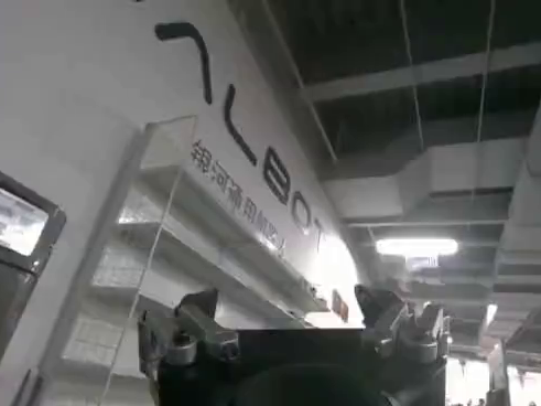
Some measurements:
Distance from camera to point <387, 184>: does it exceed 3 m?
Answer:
Yes
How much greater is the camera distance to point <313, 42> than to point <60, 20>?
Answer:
Point <313, 42> sits 2.70 m further back.
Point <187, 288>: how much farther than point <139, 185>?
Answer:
Around 0.42 m, I think.
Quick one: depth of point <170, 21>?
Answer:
Somewhere near 2.34 m.
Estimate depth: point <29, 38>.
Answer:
That's 1.54 m.
